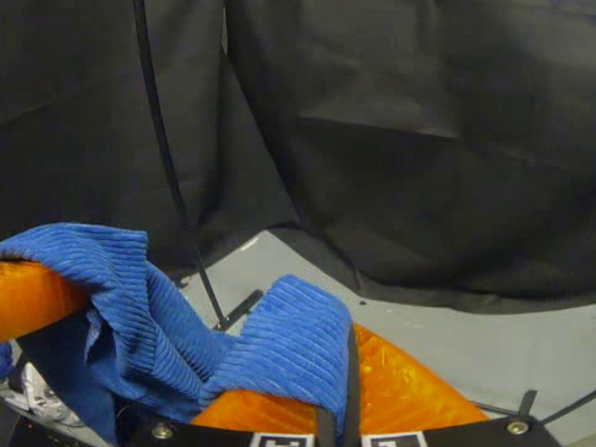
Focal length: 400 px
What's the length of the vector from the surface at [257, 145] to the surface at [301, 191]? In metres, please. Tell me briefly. 0.201 m
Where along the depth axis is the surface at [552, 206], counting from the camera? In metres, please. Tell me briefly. 0.745 m, roughly.
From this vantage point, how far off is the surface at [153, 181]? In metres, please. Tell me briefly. Somewhere near 0.987 m.
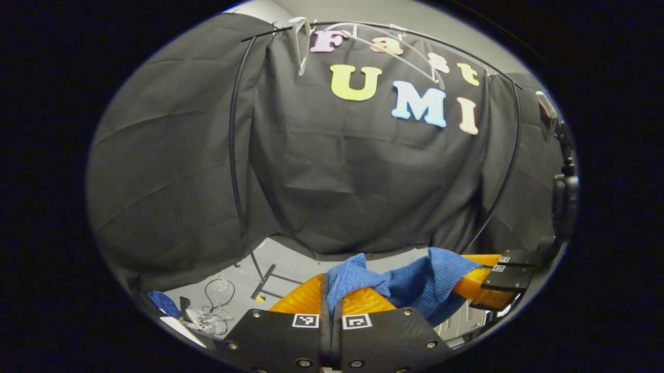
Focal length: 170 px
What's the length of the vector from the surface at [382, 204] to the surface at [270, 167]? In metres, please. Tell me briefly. 0.677 m
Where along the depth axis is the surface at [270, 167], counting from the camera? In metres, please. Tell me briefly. 0.914 m, roughly.
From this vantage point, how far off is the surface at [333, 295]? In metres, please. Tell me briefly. Somewhere near 0.087 m.
